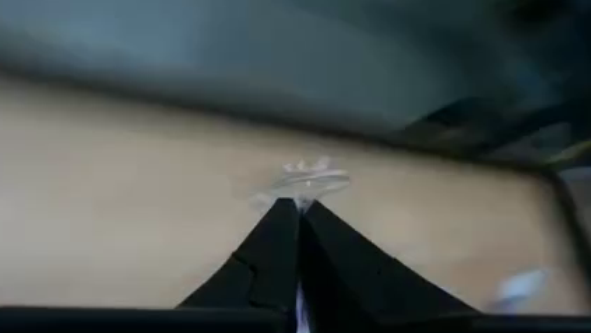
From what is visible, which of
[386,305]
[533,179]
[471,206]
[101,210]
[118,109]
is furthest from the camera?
[533,179]

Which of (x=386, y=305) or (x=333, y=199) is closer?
(x=386, y=305)

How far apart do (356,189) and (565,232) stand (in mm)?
364

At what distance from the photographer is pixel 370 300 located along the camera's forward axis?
64 mm

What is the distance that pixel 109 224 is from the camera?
0.828 feet

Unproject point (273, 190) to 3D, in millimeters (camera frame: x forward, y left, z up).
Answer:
(335, 17, -18)

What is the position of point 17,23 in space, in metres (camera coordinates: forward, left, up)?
(1.094, 0.727, 0.373)

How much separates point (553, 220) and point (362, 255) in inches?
24.13

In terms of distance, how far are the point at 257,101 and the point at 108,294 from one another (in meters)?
0.180

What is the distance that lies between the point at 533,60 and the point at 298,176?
9.661ft

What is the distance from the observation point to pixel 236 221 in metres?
0.306

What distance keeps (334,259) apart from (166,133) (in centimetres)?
24.3

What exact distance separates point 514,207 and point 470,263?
139 millimetres

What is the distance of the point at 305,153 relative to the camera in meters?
0.371

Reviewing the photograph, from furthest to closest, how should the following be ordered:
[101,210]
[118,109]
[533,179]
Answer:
[533,179], [118,109], [101,210]

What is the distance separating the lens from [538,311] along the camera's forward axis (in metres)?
0.496

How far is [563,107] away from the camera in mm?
2201

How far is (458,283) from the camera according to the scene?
0.431m

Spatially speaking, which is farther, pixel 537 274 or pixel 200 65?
pixel 200 65

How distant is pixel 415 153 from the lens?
46.9 centimetres

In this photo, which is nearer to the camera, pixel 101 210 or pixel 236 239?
pixel 101 210

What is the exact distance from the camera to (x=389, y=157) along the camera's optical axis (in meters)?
0.437

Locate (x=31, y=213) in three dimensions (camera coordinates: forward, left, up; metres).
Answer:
(0.228, 0.140, -0.025)
